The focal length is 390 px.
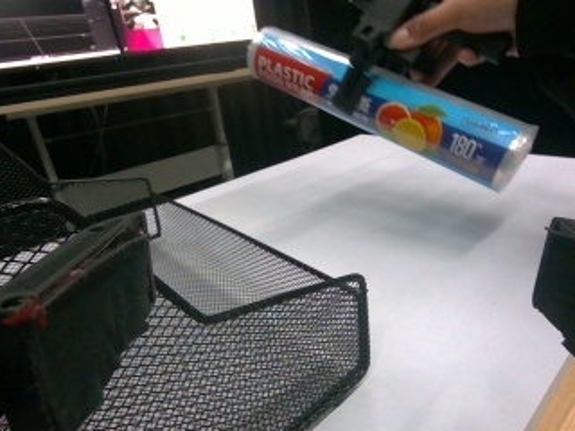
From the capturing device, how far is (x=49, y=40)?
56.45 inches

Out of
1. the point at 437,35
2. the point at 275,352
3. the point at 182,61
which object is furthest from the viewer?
the point at 182,61

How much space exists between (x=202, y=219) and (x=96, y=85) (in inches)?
40.64

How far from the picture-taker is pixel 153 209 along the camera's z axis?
0.418 meters

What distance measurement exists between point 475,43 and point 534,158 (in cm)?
32.8

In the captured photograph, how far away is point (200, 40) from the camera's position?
5.345ft

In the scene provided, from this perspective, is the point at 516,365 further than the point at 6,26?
No

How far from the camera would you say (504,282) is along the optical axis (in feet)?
0.990

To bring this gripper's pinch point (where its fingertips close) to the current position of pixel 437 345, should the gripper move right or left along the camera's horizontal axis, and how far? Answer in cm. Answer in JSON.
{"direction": "right", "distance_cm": 8.3}

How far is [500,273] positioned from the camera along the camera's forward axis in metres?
0.314

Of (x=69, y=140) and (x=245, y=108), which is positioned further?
(x=245, y=108)

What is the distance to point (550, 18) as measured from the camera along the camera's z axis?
0.914ft

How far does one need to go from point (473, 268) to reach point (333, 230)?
0.152 meters

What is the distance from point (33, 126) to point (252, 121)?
0.968 m

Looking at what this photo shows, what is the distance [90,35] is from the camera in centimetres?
147.6

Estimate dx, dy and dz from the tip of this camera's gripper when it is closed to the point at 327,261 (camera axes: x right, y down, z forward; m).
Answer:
(0.023, 0.036, 0.255)

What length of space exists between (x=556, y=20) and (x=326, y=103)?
0.199m

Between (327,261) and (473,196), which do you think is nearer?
(327,261)

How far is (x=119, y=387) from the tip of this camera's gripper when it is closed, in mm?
88

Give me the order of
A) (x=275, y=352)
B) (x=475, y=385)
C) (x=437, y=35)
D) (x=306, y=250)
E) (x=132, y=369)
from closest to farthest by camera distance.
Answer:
1. (x=132, y=369)
2. (x=275, y=352)
3. (x=475, y=385)
4. (x=437, y=35)
5. (x=306, y=250)

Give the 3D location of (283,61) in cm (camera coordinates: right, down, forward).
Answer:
(-0.4, -15.9, 40.4)

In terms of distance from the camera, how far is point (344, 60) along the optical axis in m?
0.379

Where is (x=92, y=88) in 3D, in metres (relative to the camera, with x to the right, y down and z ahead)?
(-0.570, -0.372, 1.169)

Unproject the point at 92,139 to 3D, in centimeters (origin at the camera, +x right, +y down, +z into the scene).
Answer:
(-86.8, -34.1, 178.1)

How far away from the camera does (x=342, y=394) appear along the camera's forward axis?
0.219 meters

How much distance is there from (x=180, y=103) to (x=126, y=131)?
28.2cm

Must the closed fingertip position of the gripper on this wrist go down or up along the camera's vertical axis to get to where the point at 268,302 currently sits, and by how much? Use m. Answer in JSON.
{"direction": "down", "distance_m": 0.029}
